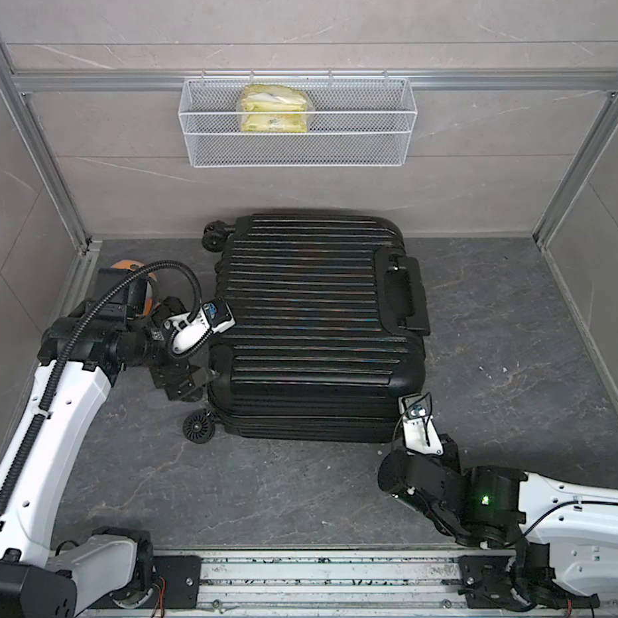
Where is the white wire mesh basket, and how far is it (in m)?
(250, 123), 0.881 m
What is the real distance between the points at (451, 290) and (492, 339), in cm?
14.6
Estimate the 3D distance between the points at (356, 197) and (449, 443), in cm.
63.8
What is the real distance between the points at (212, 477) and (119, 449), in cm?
18.6
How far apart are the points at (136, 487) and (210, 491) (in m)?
0.132
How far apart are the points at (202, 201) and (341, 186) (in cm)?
34.1
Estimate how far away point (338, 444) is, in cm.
89.2
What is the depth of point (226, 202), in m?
1.191
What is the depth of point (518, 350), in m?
1.028
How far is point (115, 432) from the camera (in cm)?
91.8
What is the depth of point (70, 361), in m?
0.487
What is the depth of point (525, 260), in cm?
119.0
